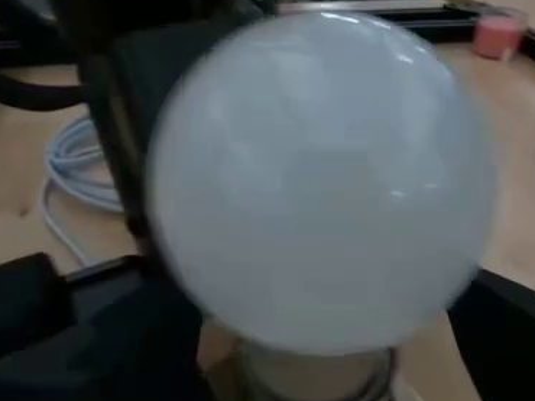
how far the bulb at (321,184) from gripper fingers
46 millimeters
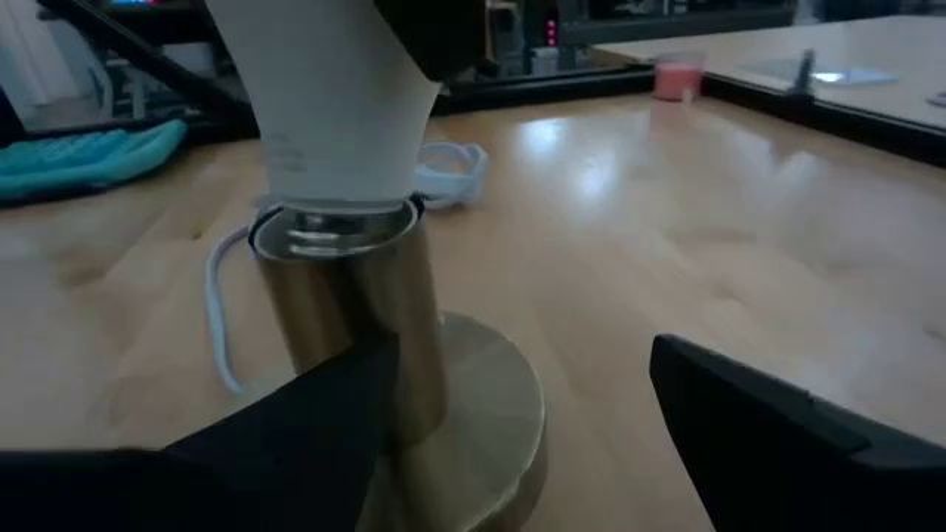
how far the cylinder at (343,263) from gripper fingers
44 millimeters
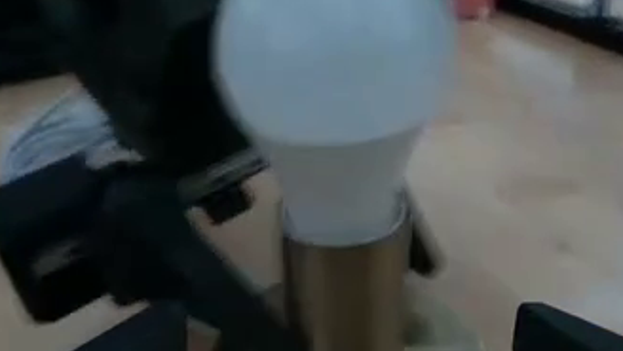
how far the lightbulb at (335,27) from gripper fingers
69 millimeters
